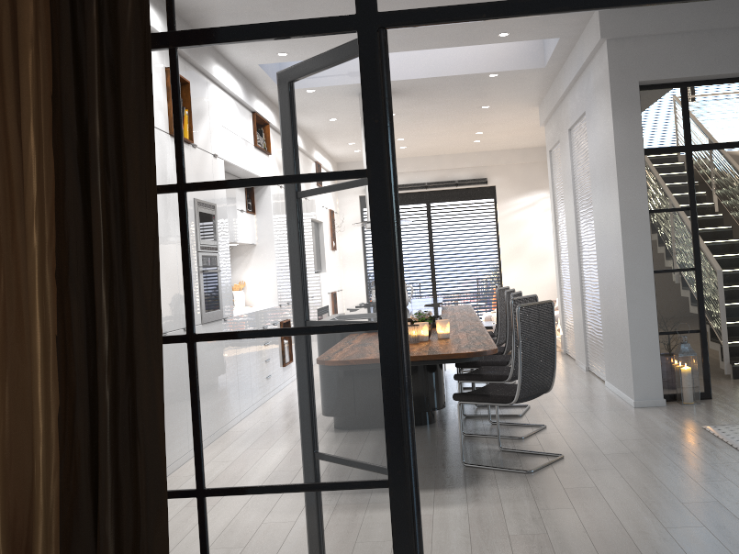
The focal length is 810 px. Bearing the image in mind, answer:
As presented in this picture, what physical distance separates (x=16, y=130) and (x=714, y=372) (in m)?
7.49

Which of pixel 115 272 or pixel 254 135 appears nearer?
pixel 115 272

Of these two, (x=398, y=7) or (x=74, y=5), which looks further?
(x=398, y=7)

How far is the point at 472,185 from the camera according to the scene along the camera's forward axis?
15.1 metres

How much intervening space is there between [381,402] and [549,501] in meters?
2.01

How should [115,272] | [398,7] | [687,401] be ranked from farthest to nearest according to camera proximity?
[687,401]
[398,7]
[115,272]

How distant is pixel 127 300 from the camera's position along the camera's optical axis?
97.0 inches

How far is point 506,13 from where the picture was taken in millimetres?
2659

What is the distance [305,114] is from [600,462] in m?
3.31

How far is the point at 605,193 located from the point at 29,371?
5.78 metres

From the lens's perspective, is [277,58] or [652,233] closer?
[277,58]

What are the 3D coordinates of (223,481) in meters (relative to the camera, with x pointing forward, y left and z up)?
(2.78, 0.49, -0.69)

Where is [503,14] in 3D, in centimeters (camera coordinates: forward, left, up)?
(266, -44, 87)

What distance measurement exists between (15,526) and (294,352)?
3.23 feet

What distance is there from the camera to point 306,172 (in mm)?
2740

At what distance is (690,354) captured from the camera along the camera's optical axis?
6670 millimetres

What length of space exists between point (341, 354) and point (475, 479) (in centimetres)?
245

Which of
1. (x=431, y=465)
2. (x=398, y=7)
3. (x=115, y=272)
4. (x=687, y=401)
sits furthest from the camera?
(x=687, y=401)

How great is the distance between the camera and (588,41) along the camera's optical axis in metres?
7.16

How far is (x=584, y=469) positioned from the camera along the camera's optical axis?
4926 mm

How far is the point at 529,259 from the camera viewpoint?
592 inches

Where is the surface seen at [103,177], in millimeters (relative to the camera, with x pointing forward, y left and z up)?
(2440, 796, 298)

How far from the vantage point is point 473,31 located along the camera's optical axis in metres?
7.17
